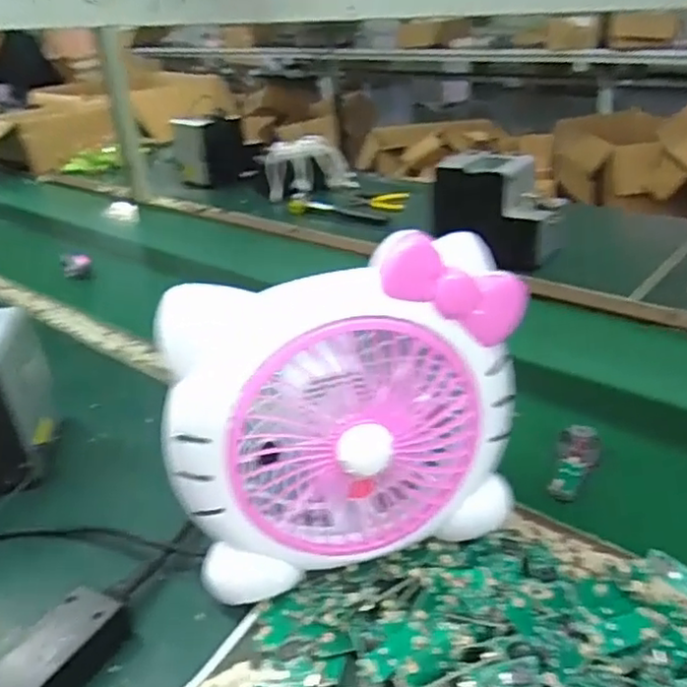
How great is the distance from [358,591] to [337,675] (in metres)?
0.068

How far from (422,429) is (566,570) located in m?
0.164

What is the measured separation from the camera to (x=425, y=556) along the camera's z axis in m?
0.531

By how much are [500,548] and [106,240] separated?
120.5 cm

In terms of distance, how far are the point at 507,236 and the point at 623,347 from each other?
24.8cm

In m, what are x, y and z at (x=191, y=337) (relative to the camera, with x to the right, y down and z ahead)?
(-0.099, -0.004, 0.434)

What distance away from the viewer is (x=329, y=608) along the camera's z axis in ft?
1.637

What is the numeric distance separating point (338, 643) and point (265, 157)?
115.6 centimetres

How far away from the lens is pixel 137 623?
1.714 ft

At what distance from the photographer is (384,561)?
53.7 cm

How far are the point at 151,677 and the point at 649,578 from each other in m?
0.376

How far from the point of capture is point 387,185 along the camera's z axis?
1.556 metres

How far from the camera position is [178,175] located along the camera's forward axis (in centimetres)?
170.9

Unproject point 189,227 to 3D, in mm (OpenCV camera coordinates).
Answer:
(-321, -241, 1383)

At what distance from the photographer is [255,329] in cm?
43.7

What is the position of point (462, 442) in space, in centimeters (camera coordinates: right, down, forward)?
(8.9, 7.5, 50.1)

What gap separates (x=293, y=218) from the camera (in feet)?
4.554

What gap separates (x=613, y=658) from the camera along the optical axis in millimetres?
441

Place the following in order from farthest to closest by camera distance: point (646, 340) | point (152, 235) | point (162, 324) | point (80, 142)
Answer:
point (80, 142)
point (152, 235)
point (646, 340)
point (162, 324)

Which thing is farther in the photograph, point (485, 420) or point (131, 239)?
point (131, 239)

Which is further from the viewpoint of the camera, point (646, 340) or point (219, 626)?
point (646, 340)

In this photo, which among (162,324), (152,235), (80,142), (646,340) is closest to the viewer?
(162,324)

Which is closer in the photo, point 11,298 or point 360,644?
point 360,644
